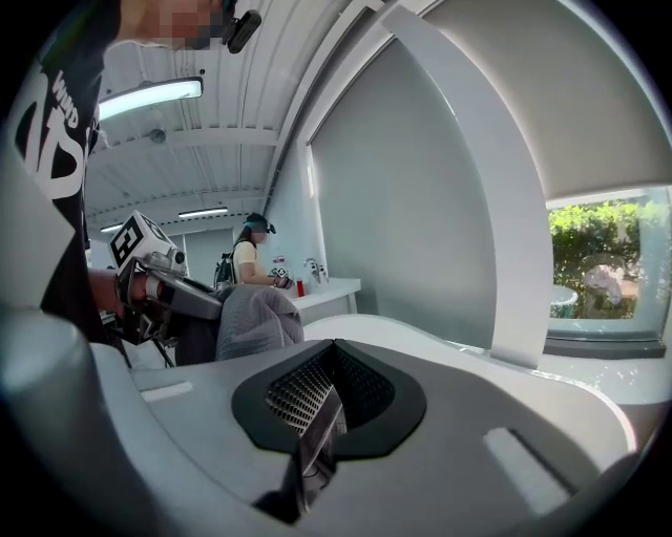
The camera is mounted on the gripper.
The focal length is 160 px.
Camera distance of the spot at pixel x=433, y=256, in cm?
78.3 cm

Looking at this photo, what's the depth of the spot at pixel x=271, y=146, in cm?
203.8 cm

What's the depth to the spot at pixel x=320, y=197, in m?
1.711 m

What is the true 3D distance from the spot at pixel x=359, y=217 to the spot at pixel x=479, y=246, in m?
0.858 m

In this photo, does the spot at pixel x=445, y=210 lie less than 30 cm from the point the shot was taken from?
no

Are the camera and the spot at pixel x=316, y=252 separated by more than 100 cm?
yes

